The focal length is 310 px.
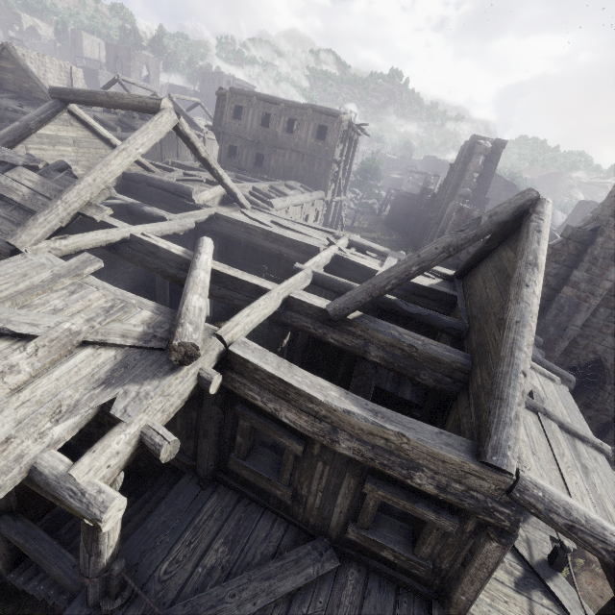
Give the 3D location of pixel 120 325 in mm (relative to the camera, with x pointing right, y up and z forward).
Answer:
(-2961, -282, 4871)

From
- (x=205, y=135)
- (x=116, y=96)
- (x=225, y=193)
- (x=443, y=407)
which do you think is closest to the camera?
(x=443, y=407)

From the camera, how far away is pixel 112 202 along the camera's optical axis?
392 inches

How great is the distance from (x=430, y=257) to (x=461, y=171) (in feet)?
57.9

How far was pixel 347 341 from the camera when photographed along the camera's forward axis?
6801 mm

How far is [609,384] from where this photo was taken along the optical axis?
1285cm

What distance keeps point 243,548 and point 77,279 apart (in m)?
5.63

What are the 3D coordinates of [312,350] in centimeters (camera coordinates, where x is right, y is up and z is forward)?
(25, -203, 1457)

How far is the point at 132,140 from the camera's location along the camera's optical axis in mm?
7594

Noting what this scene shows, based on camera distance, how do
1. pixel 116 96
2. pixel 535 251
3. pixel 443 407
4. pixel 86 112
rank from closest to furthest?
pixel 535 251
pixel 443 407
pixel 116 96
pixel 86 112

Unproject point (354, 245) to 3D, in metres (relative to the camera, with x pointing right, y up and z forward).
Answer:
(1.85, 2.47, 12.23)

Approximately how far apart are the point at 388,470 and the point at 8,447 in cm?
461

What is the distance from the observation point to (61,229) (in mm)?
6934

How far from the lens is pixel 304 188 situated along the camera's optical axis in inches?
850

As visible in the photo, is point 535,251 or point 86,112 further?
point 86,112

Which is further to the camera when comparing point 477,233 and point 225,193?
point 225,193

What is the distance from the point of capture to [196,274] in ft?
19.9

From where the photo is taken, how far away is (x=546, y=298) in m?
12.5

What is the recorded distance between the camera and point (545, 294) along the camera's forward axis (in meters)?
12.4

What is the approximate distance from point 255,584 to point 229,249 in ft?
41.8

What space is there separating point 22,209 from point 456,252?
9.59 metres

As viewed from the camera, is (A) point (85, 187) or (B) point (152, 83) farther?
(B) point (152, 83)

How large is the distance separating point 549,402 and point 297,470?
16.7 feet
